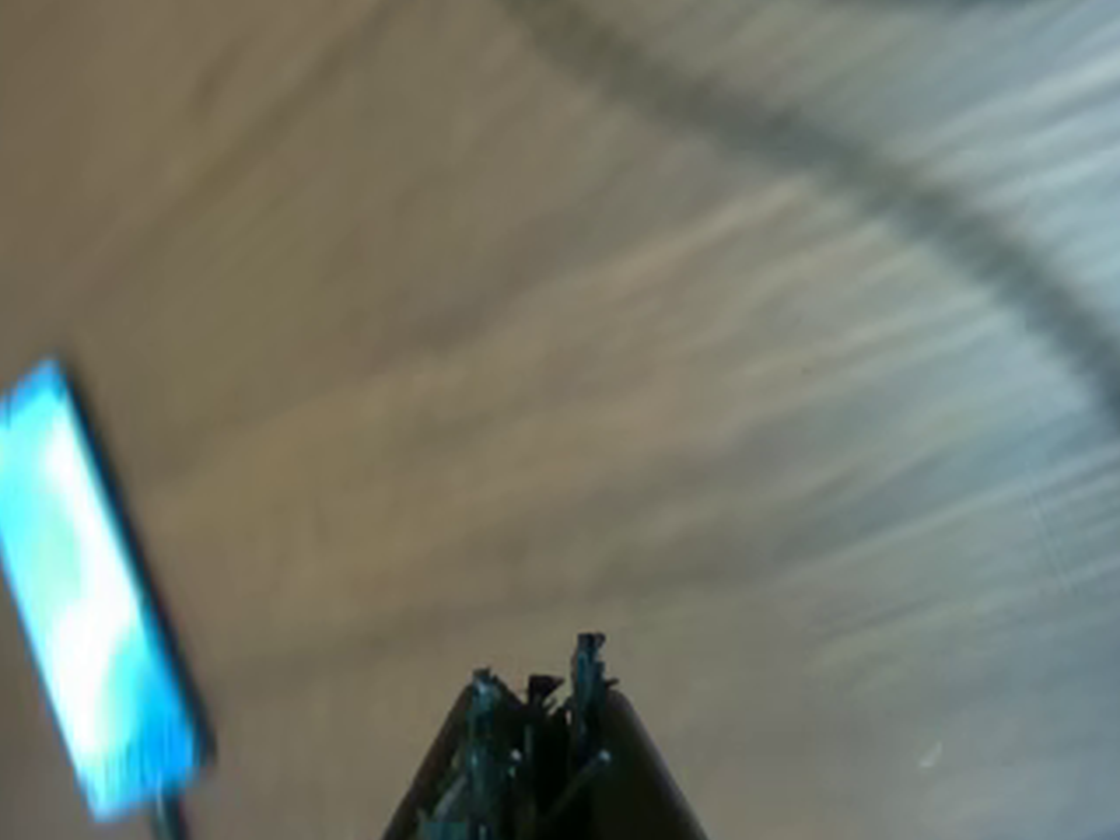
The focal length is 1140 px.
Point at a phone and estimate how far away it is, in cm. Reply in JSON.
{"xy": [124, 698], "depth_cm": 41.7}
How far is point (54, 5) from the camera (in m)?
0.429
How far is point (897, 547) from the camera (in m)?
0.273
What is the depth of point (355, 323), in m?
0.358
